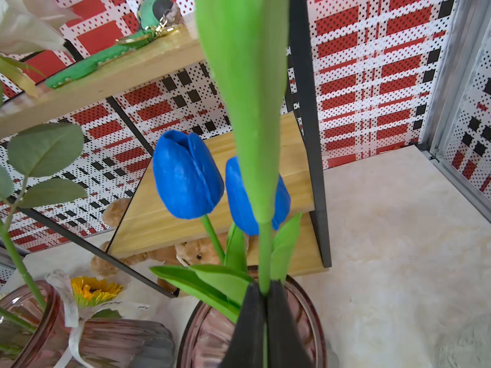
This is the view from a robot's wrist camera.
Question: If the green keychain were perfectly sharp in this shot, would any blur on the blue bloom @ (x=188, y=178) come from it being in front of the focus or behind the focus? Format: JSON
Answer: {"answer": "in front of the focus"}

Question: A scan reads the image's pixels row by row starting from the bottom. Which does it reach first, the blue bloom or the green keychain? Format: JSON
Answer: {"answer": "the blue bloom"}

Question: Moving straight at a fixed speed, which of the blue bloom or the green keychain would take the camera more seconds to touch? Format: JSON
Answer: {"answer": "the green keychain"}

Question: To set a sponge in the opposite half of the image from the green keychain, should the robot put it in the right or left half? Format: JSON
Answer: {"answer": "right"}

